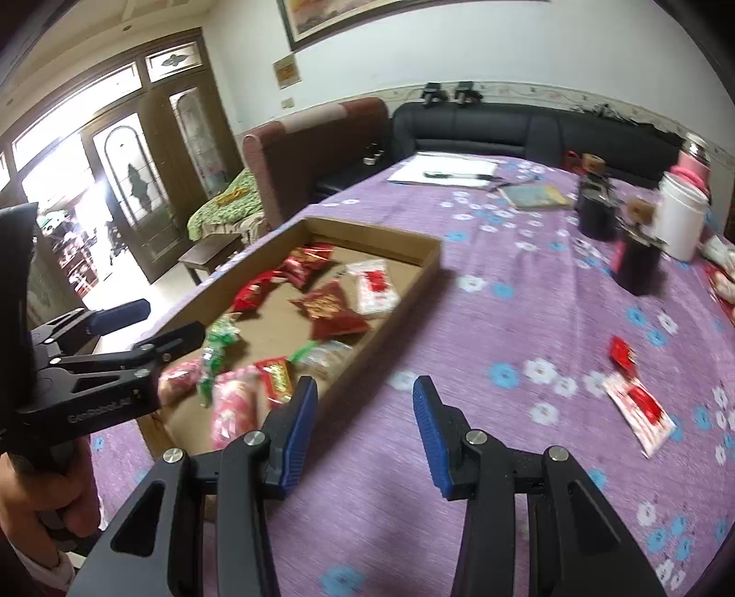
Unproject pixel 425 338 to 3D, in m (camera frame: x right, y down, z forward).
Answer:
(0.048, 0.024, 0.224)

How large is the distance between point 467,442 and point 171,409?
0.261 meters

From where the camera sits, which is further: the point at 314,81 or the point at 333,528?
the point at 314,81

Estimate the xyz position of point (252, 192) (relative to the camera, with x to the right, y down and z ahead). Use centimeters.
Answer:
(-93.4, -96.4, 206.1)

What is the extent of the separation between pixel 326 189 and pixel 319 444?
134.4cm

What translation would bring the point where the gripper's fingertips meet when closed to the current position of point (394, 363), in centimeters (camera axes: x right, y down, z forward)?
(2.1, 0.5, 8.3)

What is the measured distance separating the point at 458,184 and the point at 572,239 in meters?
0.235

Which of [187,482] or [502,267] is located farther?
[502,267]

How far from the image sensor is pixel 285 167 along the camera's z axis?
121.6cm

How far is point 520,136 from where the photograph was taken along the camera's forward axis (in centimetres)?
100.9

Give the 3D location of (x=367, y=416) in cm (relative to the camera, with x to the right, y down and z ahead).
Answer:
(0.1, 7.3, 18.4)

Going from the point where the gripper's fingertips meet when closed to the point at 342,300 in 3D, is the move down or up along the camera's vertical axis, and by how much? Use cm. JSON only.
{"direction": "up", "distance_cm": 4.5}

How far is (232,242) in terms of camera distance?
125.0 centimetres

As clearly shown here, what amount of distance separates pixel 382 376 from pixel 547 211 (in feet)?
1.149

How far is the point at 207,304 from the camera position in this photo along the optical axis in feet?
0.949

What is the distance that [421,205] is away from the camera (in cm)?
41.0

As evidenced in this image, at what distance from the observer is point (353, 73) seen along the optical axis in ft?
4.866

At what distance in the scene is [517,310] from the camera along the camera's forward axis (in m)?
0.222

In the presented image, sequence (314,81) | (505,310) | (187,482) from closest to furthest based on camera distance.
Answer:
1. (187,482)
2. (505,310)
3. (314,81)

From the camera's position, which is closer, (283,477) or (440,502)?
(283,477)

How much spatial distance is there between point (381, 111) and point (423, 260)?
5.727ft

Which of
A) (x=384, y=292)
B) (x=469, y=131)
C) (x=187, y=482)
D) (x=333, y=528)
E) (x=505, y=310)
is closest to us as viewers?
(x=187, y=482)

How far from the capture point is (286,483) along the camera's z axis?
0.064m

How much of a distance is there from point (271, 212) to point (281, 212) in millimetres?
86

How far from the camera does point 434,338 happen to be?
0.728ft

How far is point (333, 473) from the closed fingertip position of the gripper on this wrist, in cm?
7.7

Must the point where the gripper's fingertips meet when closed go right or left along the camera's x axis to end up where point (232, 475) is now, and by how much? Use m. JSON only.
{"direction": "left", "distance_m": 0.036}
